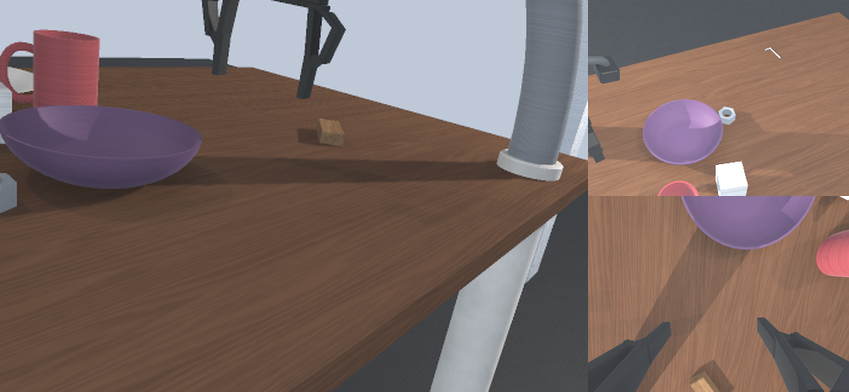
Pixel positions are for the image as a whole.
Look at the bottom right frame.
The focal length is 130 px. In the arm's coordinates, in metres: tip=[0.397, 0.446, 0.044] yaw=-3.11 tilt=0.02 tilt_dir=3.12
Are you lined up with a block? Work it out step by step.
Block: pixel (703, 383)
Spot straight below the gripper: (714, 305)
Offset right in the picture ≈ -0.031 m
Offset up in the picture ≈ -0.153 m
Picture right, in the arm's axes = (cos(yaw), sin(yaw)) = (cos(-3.11), sin(-3.11)) = (-1.000, -0.032)
Picture up, in the arm's axes = (-sin(yaw), cos(yaw)) = (0.032, -1.000)
Move = offset right × picture right + offset up × picture up = -0.031 × (-1.000, -0.032) + (-0.153) × (0.032, -1.000) = (0.026, 0.154) m
New position = tip + move = (0.397, 0.446) + (0.026, 0.154) = (0.423, 0.600) m
Distance to move = √(0.026² + 0.154²) = 0.156 m
Lined up (within 0.02 m)? 0.156 ≥ 0.02, so no
